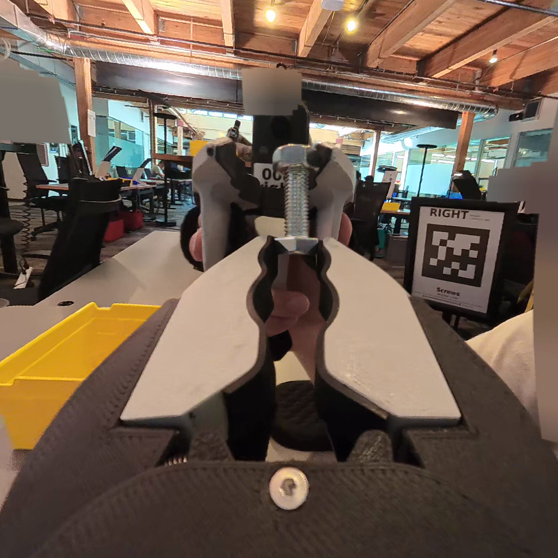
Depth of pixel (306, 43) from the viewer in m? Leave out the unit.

4.75

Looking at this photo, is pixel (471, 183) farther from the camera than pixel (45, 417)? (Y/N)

Y

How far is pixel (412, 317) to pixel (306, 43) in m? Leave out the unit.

5.92

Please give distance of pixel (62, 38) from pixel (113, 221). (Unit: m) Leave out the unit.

3.08

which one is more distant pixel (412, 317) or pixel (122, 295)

pixel (122, 295)

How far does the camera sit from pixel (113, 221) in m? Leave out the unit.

4.62

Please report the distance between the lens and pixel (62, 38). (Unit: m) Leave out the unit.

5.00

